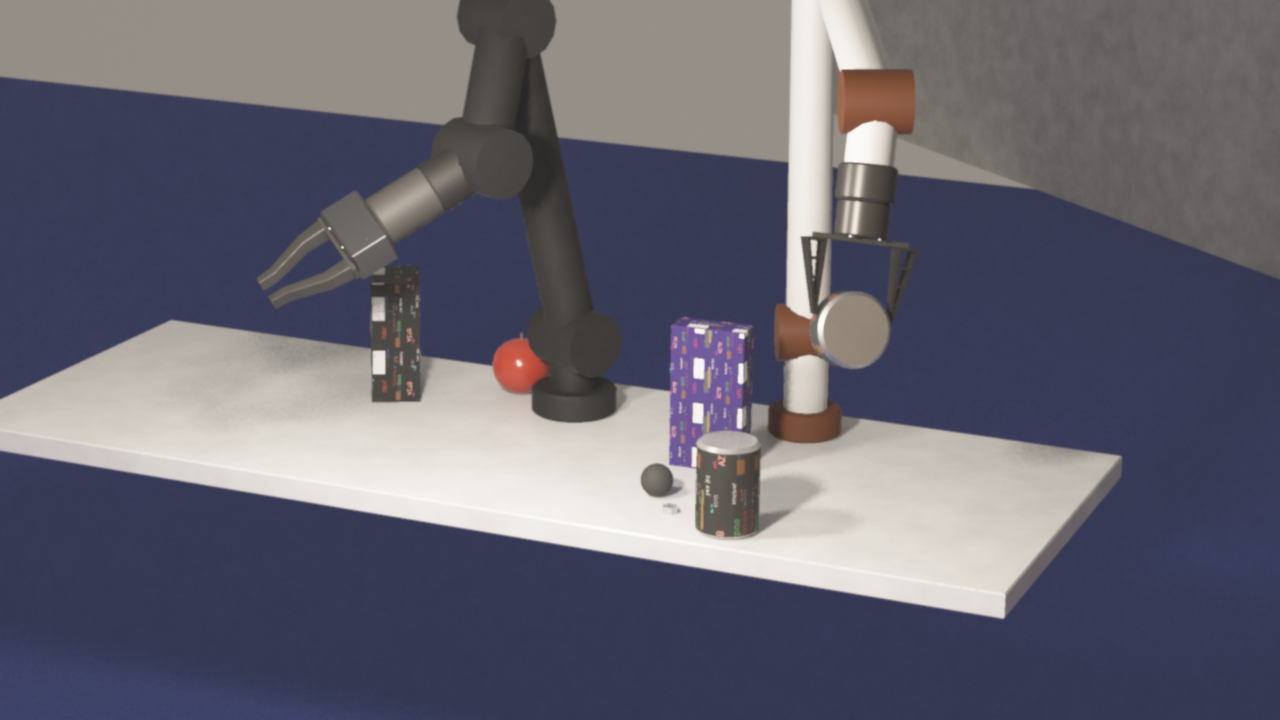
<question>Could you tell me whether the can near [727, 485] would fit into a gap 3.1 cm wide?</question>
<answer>no</answer>
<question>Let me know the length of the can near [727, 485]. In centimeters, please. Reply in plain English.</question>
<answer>Around 12 cm long.</answer>
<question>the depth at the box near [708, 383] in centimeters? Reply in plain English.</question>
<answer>Estimated at 348 cm.</answer>
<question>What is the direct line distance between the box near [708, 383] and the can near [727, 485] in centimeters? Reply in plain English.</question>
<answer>Around 25 cm, point to point.</answer>
